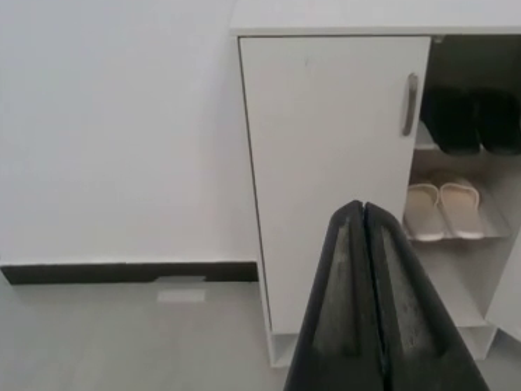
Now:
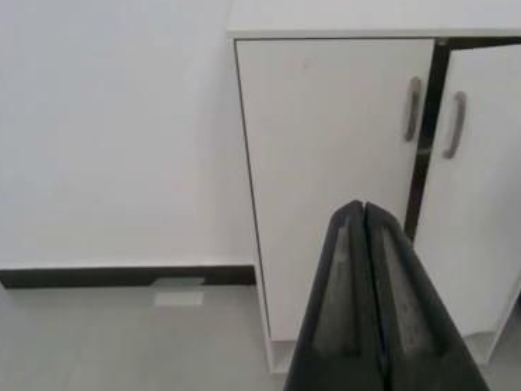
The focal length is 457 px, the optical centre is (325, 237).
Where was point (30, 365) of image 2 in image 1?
[35, 359]
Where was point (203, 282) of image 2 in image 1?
[205, 279]
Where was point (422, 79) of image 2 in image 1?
[419, 75]
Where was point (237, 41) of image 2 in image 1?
[241, 38]
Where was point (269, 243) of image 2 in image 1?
[271, 238]
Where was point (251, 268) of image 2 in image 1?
[253, 264]
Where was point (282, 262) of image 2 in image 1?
[283, 256]
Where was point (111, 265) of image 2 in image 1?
[114, 262]
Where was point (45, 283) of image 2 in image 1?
[50, 280]
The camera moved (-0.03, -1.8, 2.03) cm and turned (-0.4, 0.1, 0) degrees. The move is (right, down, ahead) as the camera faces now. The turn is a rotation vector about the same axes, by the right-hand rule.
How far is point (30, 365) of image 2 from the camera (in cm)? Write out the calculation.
Same point in image 1: (35, 359)
Lens distortion: small
Corrected for the turn = (35, 359) rotated by (0.4, -0.1, 0) degrees = (34, 356)
Shift in y = 356 - 365 = -9 px, too small to triangulate
Depth ~ 117.6 cm
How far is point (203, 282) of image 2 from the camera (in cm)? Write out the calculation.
Same point in image 1: (205, 279)
Lens distortion: small
Corrected for the turn = (205, 279) rotated by (0.4, -0.1, 0) degrees = (204, 276)
Shift in y = 276 - 282 = -6 px, too small to triangulate
Depth ~ 138.8 cm
